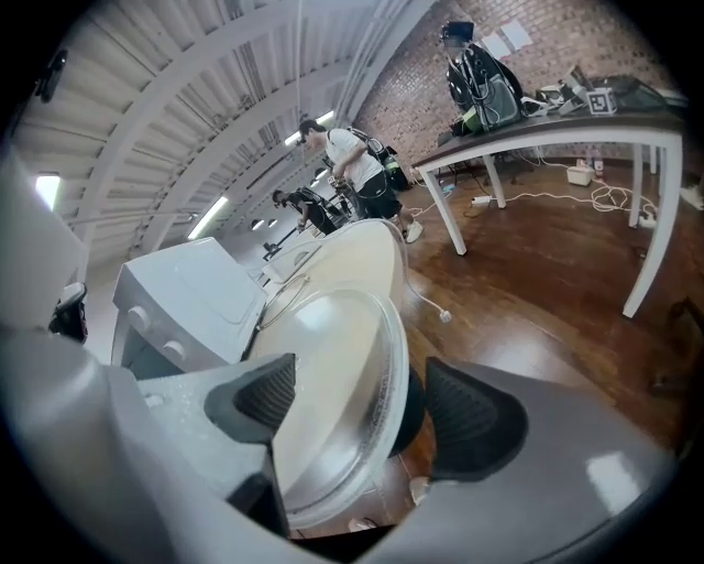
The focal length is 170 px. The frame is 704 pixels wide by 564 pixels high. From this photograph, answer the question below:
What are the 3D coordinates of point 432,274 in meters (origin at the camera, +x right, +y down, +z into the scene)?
(0.509, -0.019, 1.065)

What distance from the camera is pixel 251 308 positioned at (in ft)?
1.029

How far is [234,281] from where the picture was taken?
0.321m

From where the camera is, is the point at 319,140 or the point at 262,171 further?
the point at 262,171

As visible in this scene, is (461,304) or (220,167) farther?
(220,167)

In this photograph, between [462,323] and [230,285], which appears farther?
[462,323]

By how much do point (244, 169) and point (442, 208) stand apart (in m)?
4.089

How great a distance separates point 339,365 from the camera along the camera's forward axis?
4.76 inches

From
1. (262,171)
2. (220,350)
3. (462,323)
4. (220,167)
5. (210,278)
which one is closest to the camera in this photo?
(220,350)

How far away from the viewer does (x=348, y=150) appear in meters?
1.084

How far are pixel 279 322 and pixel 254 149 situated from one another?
12.838 ft

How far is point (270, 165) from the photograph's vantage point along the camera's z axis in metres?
3.119

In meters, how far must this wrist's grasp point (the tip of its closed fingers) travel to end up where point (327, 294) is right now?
0.123

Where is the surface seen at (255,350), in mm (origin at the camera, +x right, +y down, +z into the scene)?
(-172, 124, 242)

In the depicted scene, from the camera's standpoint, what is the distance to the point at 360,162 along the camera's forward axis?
1.194 meters

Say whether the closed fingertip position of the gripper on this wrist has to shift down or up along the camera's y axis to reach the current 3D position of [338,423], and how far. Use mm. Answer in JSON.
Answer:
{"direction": "down", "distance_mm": 39}

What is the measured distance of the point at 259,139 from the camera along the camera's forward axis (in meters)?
2.299

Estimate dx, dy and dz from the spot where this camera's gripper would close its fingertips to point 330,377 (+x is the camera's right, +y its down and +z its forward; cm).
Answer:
(-1.4, 2.4, 1.0)

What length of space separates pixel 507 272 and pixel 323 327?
98.8cm

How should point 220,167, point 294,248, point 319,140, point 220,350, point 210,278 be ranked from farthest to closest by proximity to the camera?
point 220,167 > point 319,140 > point 294,248 > point 210,278 > point 220,350

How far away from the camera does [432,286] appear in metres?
0.991

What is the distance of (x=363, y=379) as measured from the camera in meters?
0.102

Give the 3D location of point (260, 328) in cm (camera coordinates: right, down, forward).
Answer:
(-19.7, 10.4, 30.1)

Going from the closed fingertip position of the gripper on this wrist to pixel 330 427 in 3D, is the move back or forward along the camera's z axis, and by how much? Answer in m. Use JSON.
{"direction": "back", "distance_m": 0.023}

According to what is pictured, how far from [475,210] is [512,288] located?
936mm

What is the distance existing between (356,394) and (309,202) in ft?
7.936

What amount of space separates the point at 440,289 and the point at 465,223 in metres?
0.730
